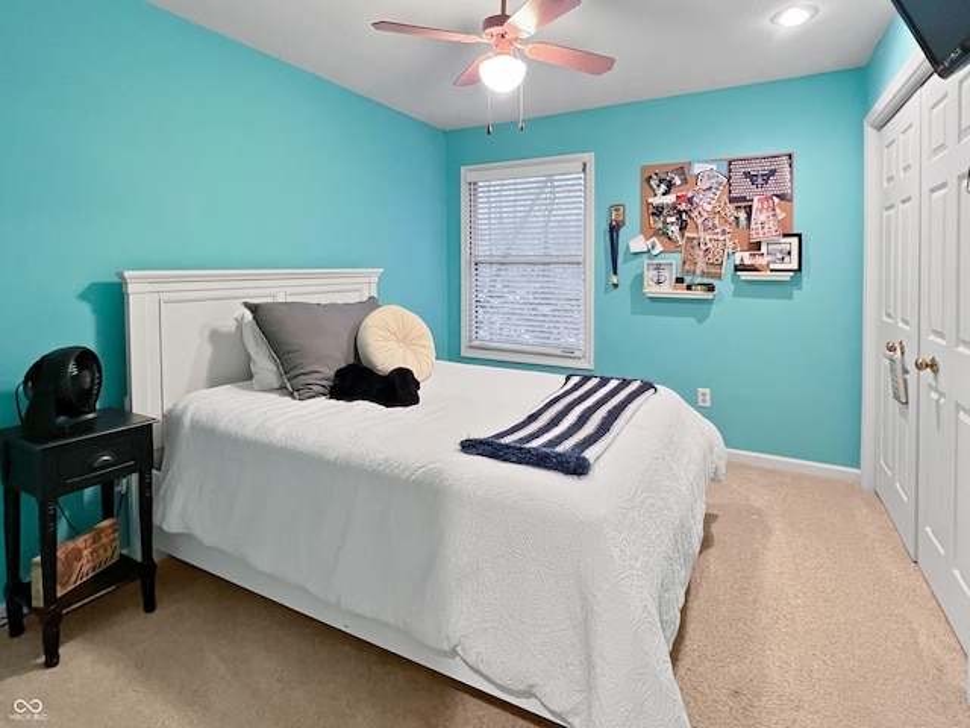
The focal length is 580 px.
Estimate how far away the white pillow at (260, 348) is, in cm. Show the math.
Opposite edges: (244, 305), (275, 391)
Physical span ≈ 41.3 cm
Apparent span = √((275 − 244)² + (391 − 305)²) = 91 px
Distance from the camera = focal length × physical span ÷ apparent span = 580 × 41.3 ÷ 91 = 263.2 cm
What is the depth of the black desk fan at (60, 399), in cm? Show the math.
Opposite edges: (60, 348), (60, 438)
Physical span ≈ 29.9 cm
Apparent span = 438 − 348 = 90 px
Distance from the camera = focal length × physical span ÷ apparent span = 580 × 29.9 ÷ 90 = 192.7 cm
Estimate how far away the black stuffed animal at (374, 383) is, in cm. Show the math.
Opposite edges: (332, 381), (420, 389)
Physical span ≈ 37.7 cm
Apparent span = √((420 − 332)² + (389 − 381)²) = 88 px
Distance from the camera = focal length × physical span ÷ apparent span = 580 × 37.7 ÷ 88 = 248.5 cm
